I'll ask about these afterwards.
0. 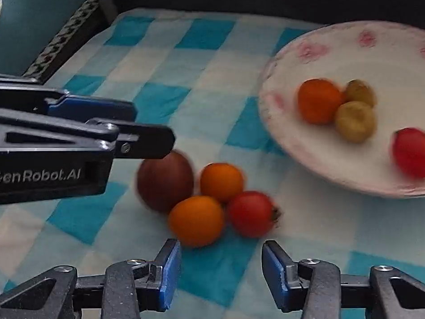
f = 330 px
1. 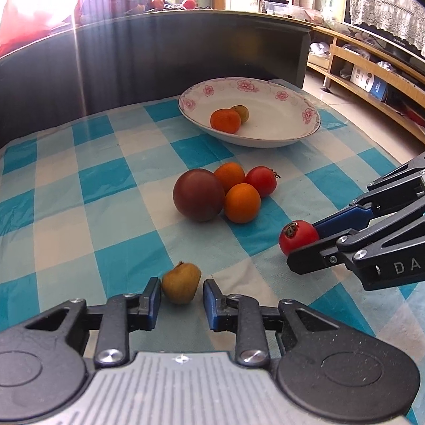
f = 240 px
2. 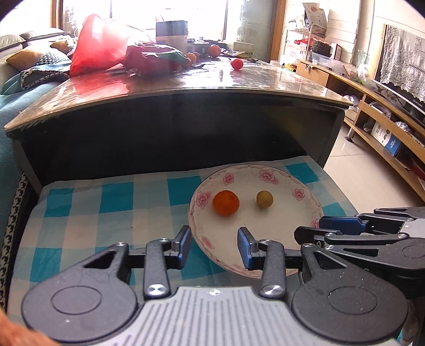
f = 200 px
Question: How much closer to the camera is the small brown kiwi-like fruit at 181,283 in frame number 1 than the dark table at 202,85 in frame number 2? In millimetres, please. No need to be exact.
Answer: 104 mm

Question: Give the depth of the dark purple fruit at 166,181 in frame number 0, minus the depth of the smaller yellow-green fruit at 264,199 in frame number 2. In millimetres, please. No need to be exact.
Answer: -65 mm

